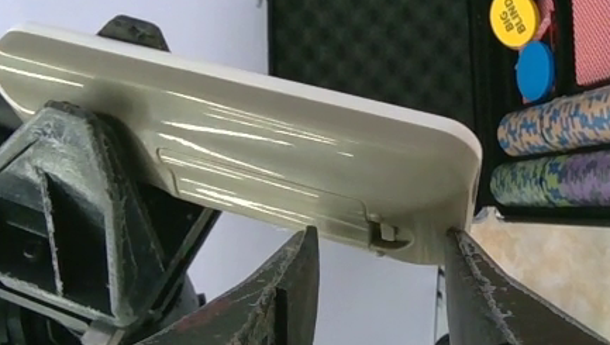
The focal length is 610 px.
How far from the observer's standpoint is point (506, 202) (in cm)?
51.4

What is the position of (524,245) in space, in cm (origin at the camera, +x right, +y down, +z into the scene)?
(21.1, 7.1, 56.5)

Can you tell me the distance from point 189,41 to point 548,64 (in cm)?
37.0

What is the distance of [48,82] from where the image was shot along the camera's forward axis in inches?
6.40

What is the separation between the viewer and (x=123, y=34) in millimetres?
165

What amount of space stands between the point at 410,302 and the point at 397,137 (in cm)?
66.4

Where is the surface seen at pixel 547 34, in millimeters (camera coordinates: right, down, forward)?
(201, -115, 482)

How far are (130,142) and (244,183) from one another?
3.2cm

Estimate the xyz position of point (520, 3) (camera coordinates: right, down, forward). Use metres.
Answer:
(0.184, -0.145, 0.496)

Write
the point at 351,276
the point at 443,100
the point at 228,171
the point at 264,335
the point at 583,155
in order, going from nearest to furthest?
the point at 264,335, the point at 228,171, the point at 583,155, the point at 443,100, the point at 351,276

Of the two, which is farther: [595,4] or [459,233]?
[595,4]

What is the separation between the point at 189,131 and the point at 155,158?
19mm

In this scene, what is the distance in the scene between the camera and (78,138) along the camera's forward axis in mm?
155

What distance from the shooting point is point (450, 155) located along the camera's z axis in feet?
0.43

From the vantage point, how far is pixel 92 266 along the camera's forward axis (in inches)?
7.89

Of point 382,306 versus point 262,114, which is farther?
point 382,306

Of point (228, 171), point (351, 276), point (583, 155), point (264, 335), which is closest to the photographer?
point (264, 335)

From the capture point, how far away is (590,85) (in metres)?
0.42

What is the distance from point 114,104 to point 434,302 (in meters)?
0.67

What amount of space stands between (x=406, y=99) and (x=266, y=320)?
1.683 ft

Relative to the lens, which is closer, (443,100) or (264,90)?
(264,90)

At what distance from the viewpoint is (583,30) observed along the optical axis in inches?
16.75

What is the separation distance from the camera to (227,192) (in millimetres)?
166
